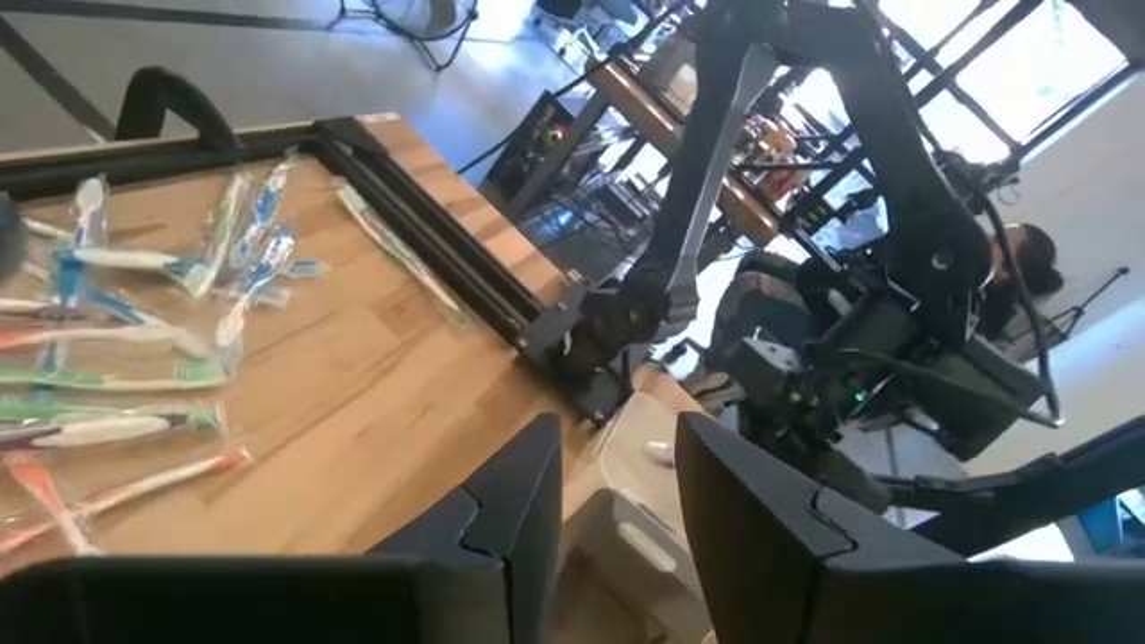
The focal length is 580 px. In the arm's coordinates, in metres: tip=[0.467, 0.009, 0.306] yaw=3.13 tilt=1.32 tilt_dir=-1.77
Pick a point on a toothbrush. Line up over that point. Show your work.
Toothbrush: at (224, 462)
Going straight down, the gripper lands: below the picture
Offset right in the picture ≈ -0.067 m
Offset up in the picture ≈ 0.161 m
Picture right, in the arm's axes = (cos(yaw), sin(yaw)) = (cos(3.13), sin(3.13)) = (-1.000, 0.012)
Picture up, in the arm's axes = (-sin(yaw), cos(yaw)) = (-0.012, -1.000)
Move = offset right · picture right + offset up · picture up = -0.067 · (-1.000, 0.012) + 0.161 · (-0.012, -1.000) = (0.065, -0.162) m
Goal = tip + move = (0.467, 0.009) + (0.065, -0.162) = (0.532, -0.153) m
Length of the move = √(0.065² + (-0.162)²) = 0.175 m
Lined up already (within 0.02 m)? 0.175 ≥ 0.02, so no
